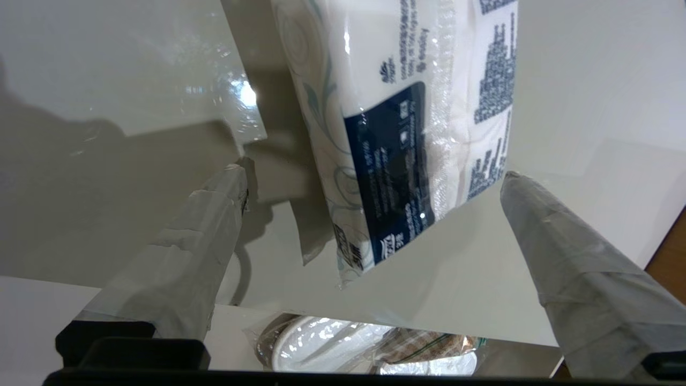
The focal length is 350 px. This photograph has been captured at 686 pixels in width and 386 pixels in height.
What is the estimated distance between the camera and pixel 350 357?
54.6 cm

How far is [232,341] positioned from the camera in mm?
410

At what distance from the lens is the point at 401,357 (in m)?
0.593

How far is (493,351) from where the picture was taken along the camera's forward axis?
2.509ft

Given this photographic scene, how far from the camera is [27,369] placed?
319 millimetres

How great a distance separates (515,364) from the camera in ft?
2.385
